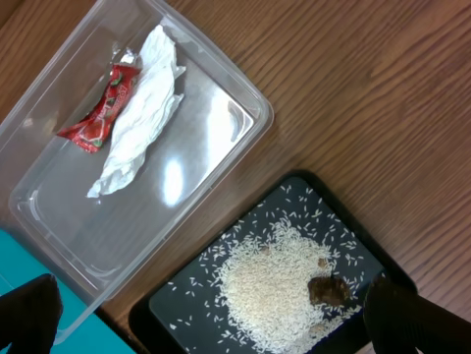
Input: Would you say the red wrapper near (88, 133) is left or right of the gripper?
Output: left
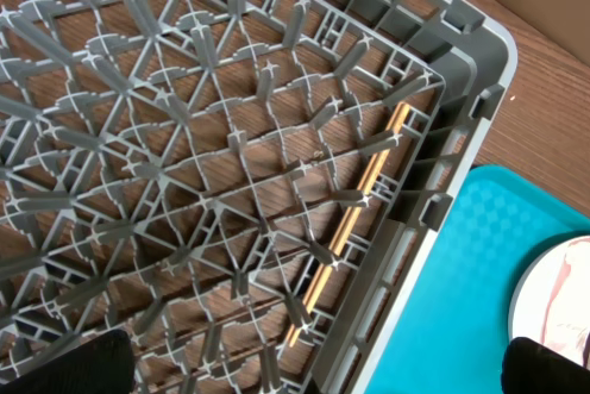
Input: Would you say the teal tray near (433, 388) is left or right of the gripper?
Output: right
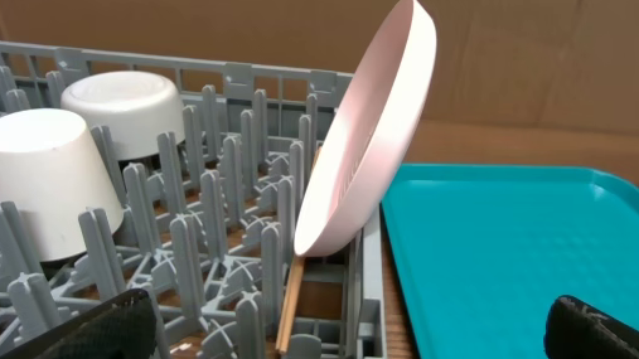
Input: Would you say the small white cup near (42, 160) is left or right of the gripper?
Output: left
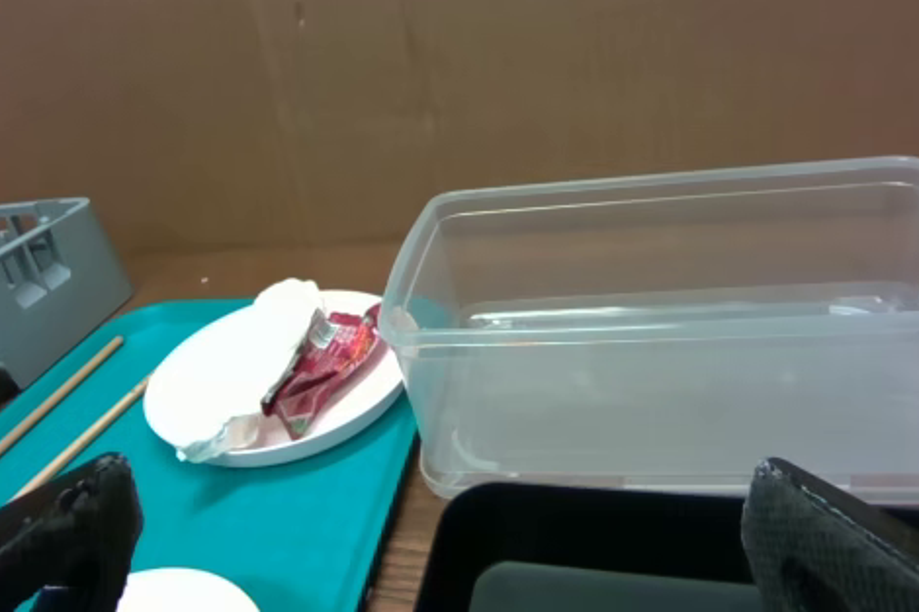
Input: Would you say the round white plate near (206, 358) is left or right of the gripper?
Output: left
